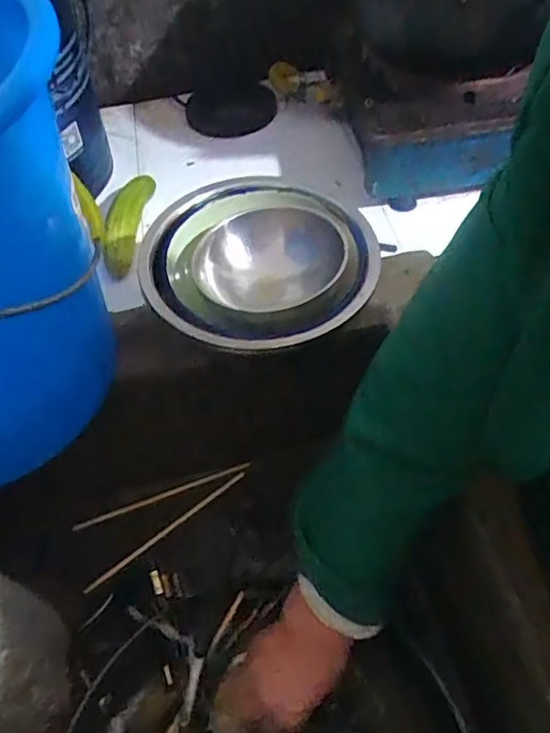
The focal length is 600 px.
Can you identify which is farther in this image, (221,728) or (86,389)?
(221,728)

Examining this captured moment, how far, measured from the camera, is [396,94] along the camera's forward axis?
657 mm

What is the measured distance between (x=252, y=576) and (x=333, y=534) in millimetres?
202

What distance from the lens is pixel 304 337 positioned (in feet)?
1.52

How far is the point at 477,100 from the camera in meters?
0.65

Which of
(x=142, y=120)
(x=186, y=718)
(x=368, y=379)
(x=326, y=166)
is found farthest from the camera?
(x=142, y=120)

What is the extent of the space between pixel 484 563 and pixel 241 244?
0.33 metres

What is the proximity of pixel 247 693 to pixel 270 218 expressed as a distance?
1.396 feet

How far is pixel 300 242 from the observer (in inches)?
20.32

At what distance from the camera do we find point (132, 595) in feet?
2.05

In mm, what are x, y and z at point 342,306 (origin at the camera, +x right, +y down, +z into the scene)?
(54, -49, 484)

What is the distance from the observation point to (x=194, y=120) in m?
0.91

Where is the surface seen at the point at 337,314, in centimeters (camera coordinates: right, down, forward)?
(4.9, -4.2, 47.5)

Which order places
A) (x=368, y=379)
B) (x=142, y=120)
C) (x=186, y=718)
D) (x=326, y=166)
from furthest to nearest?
(x=142, y=120), (x=326, y=166), (x=186, y=718), (x=368, y=379)

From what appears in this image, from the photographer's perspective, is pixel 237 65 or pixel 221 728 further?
pixel 237 65

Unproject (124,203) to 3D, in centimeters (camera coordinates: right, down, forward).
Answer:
(-18.2, -19.7, 70.8)

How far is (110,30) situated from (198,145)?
0.20 m

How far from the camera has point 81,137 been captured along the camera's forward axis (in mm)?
705

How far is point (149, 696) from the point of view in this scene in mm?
582

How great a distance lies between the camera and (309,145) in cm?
80.5

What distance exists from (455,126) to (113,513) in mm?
581

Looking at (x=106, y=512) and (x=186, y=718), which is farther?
(x=106, y=512)

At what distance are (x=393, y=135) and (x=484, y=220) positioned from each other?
344mm
